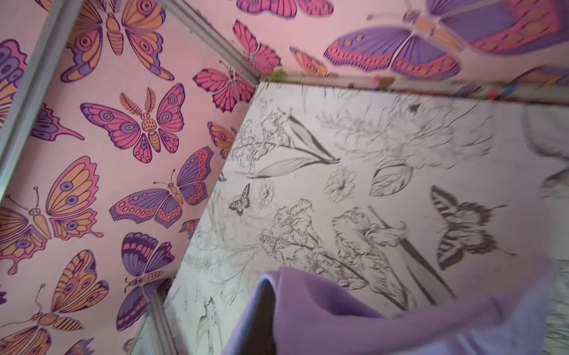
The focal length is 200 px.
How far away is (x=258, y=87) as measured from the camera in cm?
57.9

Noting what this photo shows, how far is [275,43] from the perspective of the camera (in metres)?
0.43

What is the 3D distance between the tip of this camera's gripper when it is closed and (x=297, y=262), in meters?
0.29

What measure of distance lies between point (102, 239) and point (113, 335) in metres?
0.32

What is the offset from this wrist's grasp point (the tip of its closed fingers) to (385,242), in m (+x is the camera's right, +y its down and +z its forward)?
(0.151, 0.041, 0.192)

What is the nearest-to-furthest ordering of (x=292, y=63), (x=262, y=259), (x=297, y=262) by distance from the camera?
1. (x=297, y=262)
2. (x=262, y=259)
3. (x=292, y=63)

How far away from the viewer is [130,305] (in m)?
0.60

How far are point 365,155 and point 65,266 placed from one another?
0.71 m

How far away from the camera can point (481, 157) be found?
0.809ft

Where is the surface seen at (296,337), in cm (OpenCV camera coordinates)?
(0.5, 4.7, 6.1)

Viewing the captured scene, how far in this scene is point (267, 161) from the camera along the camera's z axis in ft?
1.57

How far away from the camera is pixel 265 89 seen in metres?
0.56

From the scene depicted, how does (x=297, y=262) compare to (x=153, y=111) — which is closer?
(x=297, y=262)

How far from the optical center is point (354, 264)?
30.4 centimetres

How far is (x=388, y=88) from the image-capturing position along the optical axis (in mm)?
345

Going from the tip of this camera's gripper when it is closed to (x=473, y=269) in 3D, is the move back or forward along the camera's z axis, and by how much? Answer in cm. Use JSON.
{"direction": "forward", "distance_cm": 13.1}

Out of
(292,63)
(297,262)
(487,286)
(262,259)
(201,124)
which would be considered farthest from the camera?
(201,124)

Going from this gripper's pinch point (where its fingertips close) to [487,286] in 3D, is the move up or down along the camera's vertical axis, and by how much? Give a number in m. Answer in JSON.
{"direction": "down", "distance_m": 0.064}

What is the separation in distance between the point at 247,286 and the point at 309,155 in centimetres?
28.7

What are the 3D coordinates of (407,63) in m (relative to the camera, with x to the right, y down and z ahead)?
(0.199, -0.160, 0.310)

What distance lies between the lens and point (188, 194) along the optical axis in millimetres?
608

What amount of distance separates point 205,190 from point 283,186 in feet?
1.06

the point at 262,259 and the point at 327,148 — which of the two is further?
the point at 262,259

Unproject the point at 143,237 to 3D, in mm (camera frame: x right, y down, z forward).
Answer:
(-382, 166, 562)

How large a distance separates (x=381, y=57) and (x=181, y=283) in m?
0.69

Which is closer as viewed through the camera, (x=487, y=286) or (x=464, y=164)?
(x=487, y=286)

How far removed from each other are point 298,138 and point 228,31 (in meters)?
0.30
